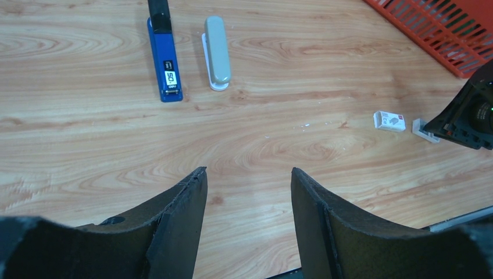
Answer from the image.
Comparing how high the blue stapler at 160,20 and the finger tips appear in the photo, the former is higher.
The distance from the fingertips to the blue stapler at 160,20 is 0.298 m.
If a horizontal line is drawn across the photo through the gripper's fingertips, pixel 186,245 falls below it.
